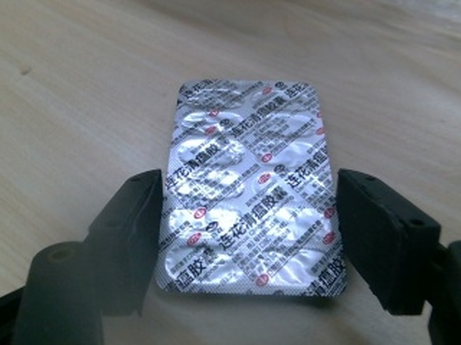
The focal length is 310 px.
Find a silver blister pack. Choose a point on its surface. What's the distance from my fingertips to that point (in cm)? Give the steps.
Where the fingertips would meet: at (247, 190), depth ≈ 11.2 cm
Silver blister pack: at (251, 242), depth ≈ 8.5 cm
Ahead = object depth - fingertip depth = 8.5 - 11.2 = -2.7 cm
Right of the fingertips ≈ -0.1 cm
Down from the fingertips ≈ 1.2 cm
Total distance = √(ahead² + right² + down²) = √((-2.7)² + (-0.1)² + 1.2²) = 3.0 cm
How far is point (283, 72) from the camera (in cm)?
14.7
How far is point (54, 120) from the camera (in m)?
0.14
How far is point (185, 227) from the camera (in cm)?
8.7
